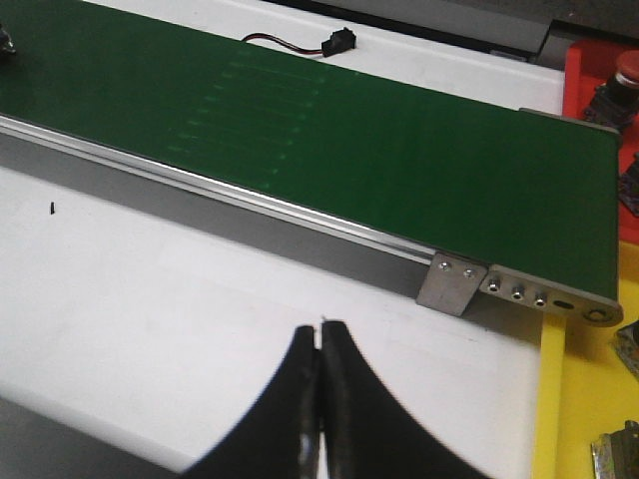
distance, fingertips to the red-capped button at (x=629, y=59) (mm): 433
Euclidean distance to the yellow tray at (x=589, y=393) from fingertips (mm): 289
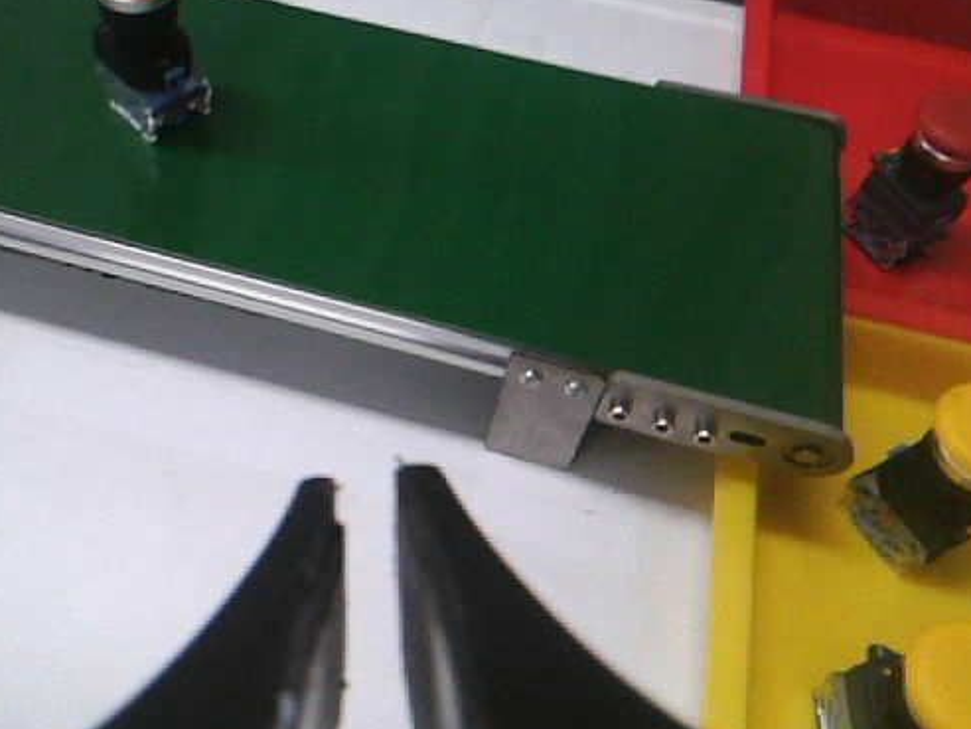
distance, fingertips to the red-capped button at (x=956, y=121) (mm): 379
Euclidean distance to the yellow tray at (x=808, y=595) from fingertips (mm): 296
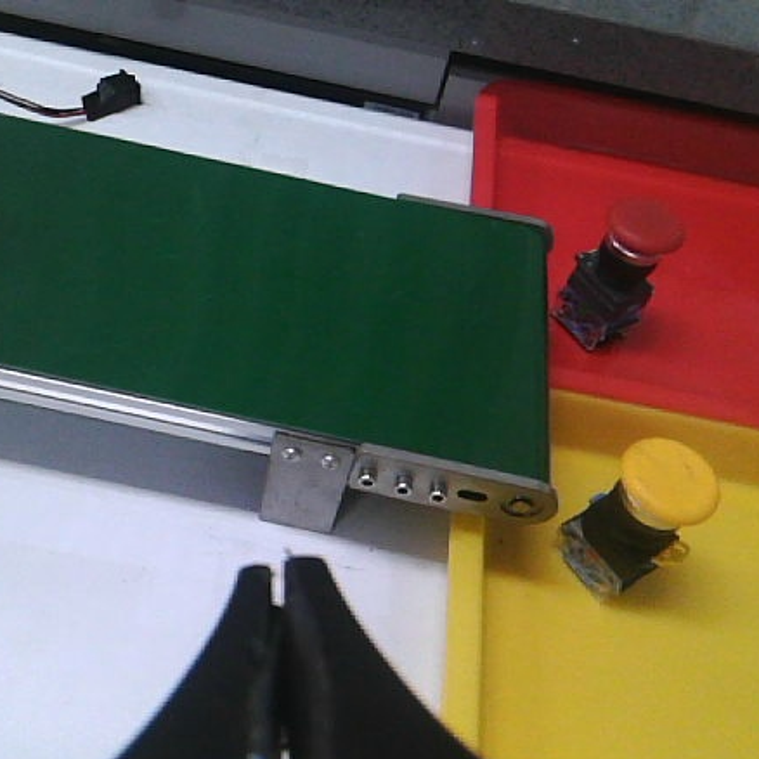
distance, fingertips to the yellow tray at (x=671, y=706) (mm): 301
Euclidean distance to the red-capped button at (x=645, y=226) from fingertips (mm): 364
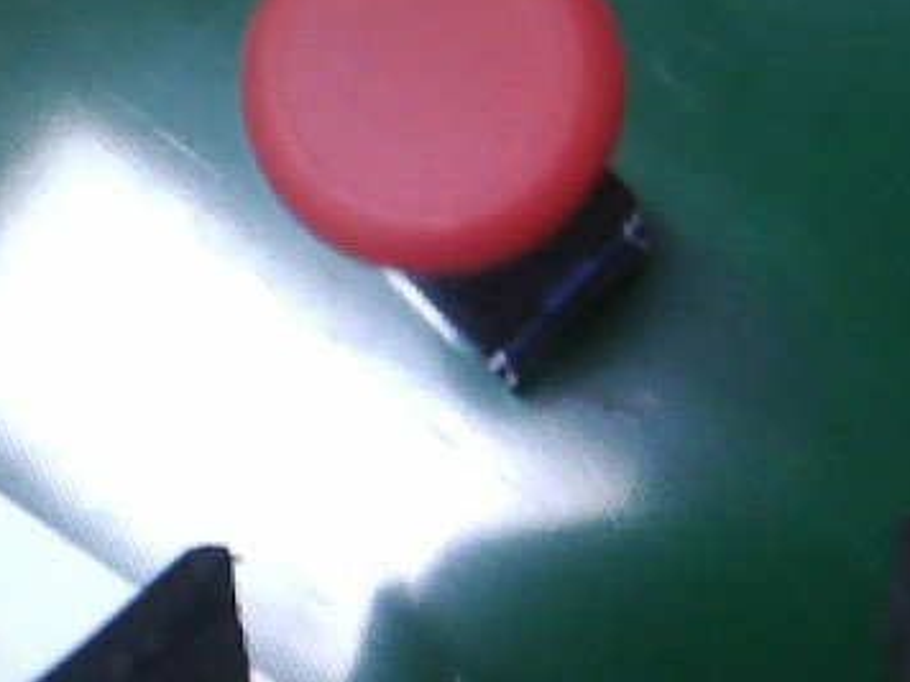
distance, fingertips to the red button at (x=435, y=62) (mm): 54
